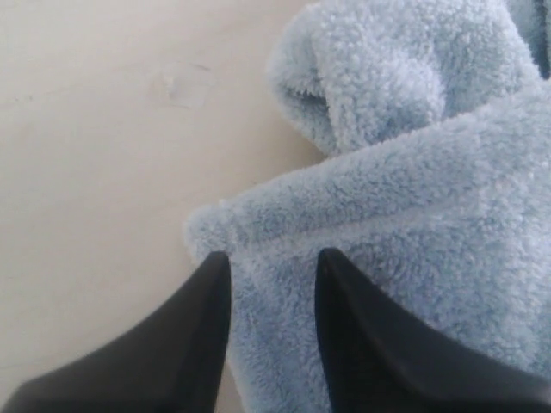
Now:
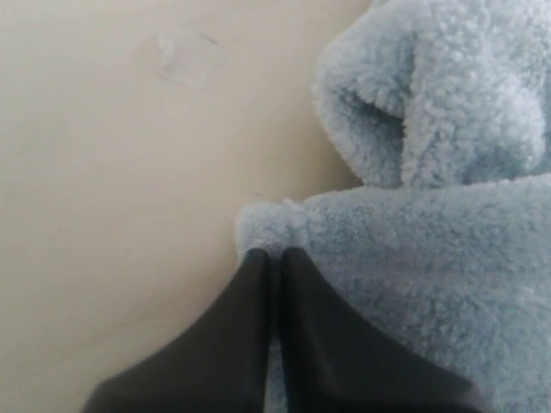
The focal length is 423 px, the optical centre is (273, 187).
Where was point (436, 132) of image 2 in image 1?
[342, 106]
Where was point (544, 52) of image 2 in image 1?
[426, 26]
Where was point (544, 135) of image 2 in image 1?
[445, 92]
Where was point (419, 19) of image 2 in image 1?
[310, 24]
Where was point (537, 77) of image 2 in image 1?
[425, 47]
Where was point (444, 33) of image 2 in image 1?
[325, 31]
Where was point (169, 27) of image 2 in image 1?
[170, 66]
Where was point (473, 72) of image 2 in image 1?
[355, 55]
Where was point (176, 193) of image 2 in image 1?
[184, 187]
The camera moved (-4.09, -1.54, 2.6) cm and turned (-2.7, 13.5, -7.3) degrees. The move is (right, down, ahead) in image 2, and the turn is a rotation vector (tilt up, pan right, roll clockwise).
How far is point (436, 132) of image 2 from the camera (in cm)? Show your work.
In image 1: (342, 106)
Lens distortion: small
Without the rotation = (342, 106) rotated by (2.7, -13.5, 7.3) degrees = (253, 89)
Shift in x = 253 − 436 = -183 px
Pixels from centre = 253 − 273 = -20 px
Depth = (focal length × move right − pixels from centre × move ahead) / shift = (423 × (-4.09) − (-20) × 2.6) / (-183) = (-1730.07 − (-52)) / (-183) = -1678.07 / (-183) = 9.2 cm
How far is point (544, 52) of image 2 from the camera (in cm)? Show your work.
In image 1: (426, 26)
Lens distortion: small
Without the rotation = (426, 26) rotated by (2.7, -13.5, 7.3) degrees = (341, 27)
Shift in x = 341 − 544 = -203 px
Pixels from centre = 341 − 273 = 68 px
Depth = (focal length × move right − pixels from centre × move ahead) / shift = (423 × (-4.09) − 68 × 2.6) / (-203) = (-1730.07 − 176.8) / (-203) = -1906.87 / (-203) = 9.4 cm
